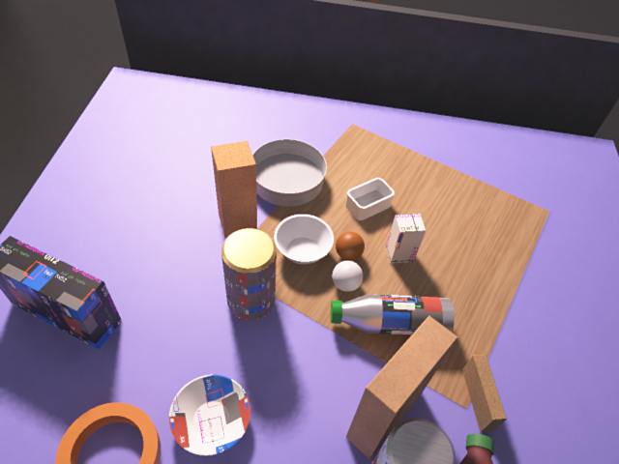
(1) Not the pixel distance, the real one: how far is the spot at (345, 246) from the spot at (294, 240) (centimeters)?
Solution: 8.6 cm
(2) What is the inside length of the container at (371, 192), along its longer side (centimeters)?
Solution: 6.4 cm
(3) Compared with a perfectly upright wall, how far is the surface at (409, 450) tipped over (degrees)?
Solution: 90 deg
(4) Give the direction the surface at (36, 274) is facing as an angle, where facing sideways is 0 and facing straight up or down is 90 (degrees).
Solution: 90 deg
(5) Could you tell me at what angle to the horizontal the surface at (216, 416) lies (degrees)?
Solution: 0 deg
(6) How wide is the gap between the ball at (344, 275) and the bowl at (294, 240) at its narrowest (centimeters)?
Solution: 2.2 cm
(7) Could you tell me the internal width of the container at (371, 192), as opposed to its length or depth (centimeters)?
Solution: 3.9 cm
